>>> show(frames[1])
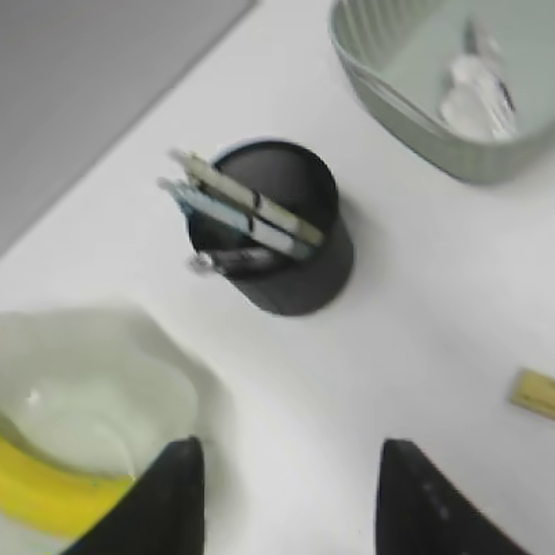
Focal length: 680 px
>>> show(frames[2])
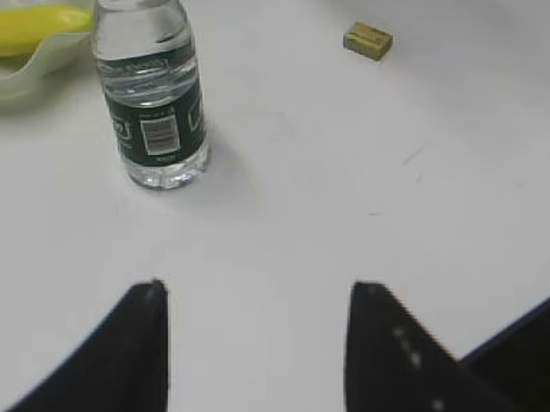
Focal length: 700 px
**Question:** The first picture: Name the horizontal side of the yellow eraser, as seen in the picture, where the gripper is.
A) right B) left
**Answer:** B) left

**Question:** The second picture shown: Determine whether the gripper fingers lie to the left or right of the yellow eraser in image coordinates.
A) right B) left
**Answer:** B) left

